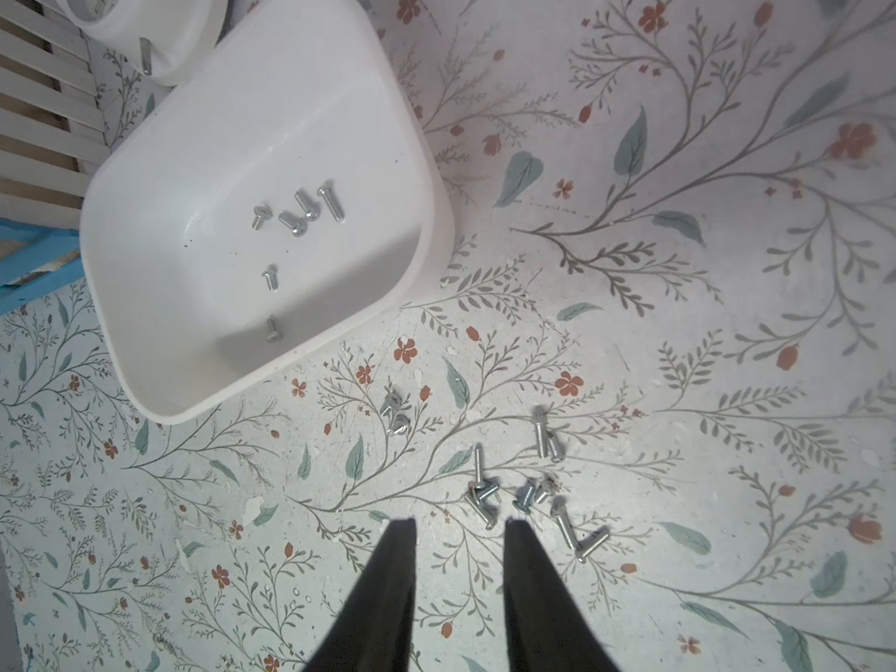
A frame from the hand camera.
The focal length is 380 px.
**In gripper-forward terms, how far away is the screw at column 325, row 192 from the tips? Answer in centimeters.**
The screw at column 325, row 192: 20.4 cm.

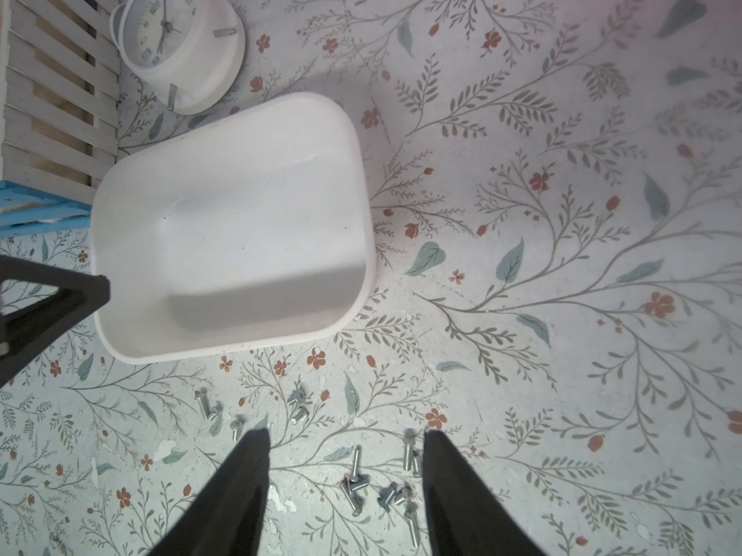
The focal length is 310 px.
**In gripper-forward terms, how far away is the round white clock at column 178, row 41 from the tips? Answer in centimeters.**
The round white clock at column 178, row 41: 27.8 cm.

